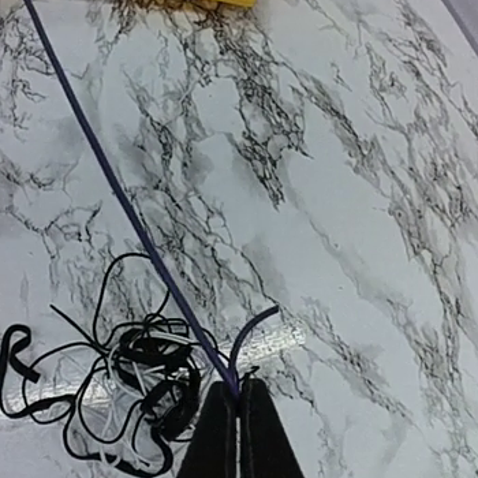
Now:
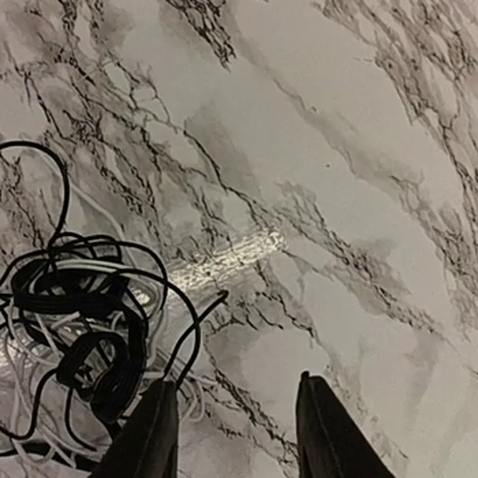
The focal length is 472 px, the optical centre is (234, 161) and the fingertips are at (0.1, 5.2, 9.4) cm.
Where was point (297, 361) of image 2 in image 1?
[299, 422]
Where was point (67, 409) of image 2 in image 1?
[134, 432]
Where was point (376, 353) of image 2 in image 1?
[358, 425]
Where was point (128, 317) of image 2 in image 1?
[191, 373]
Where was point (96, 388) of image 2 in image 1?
[165, 417]
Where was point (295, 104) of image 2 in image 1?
[323, 240]
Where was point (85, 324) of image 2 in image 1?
[163, 374]
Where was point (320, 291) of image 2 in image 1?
[322, 376]
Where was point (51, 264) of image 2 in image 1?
[146, 332]
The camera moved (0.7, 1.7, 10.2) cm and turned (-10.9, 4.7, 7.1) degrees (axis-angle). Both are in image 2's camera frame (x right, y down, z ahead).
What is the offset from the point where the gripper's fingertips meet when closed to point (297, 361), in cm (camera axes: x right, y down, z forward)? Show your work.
Same point in image 1: (299, 422)
Lens distortion: too large to triangulate
Estimated depth ≈ 21.8 cm
Right of the camera ≈ 3.1 cm
Down from the camera ≈ 9.9 cm
Offset = (right, down, depth) − fingertips = (3.1, 9.9, 21.8) − (0.1, 5.2, 9.4) = (3.0, 4.7, 12.4) cm
Between the fingers? no
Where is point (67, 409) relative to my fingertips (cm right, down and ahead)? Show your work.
Same point in image 1: (134, 432)
Lens distortion: too large to triangulate
Estimated depth ≈ 18.3 cm
Right of the camera ≈ -7.5 cm
Down from the camera ≈ 11.1 cm
Offset = (right, down, depth) − fingertips = (-7.5, 11.1, 18.3) − (0.1, 5.2, 9.4) = (-7.6, 5.9, 8.9) cm
Between the fingers? no
